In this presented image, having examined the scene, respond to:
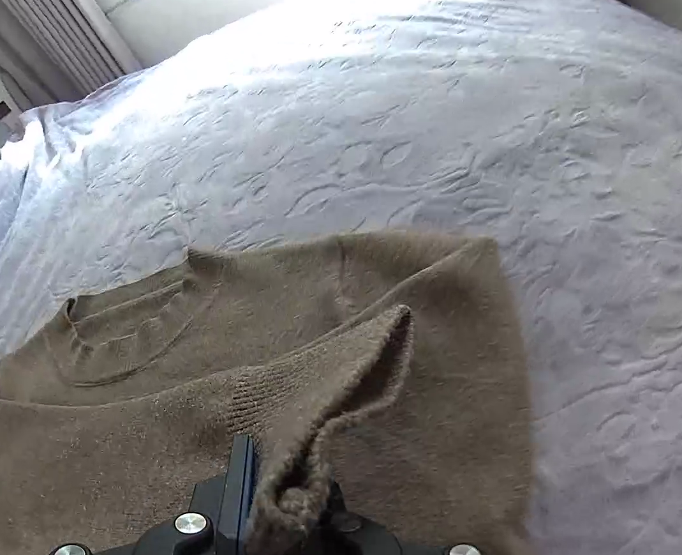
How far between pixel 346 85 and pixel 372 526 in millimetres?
411

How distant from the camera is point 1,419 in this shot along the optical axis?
20.4cm

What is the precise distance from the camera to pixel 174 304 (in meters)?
0.238

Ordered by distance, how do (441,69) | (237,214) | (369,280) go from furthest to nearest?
(441,69) > (237,214) > (369,280)

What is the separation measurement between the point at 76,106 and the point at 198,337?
1348mm

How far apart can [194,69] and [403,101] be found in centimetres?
67.9

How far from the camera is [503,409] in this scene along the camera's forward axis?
13.5 centimetres

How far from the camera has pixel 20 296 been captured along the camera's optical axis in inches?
14.60

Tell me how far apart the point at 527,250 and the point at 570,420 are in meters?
0.090

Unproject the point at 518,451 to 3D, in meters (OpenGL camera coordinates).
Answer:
(0.068, -0.060, -0.124)

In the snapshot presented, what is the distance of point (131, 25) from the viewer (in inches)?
52.45

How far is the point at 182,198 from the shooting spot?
0.336 metres

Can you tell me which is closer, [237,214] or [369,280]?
[369,280]

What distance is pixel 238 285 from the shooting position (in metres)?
0.231

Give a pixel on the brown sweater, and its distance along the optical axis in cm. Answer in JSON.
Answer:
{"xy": [158, 423], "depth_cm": 16.2}

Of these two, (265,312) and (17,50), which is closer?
(265,312)

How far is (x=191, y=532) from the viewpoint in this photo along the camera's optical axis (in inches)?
2.49

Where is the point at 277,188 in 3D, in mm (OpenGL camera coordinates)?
(-47, 70, -297)
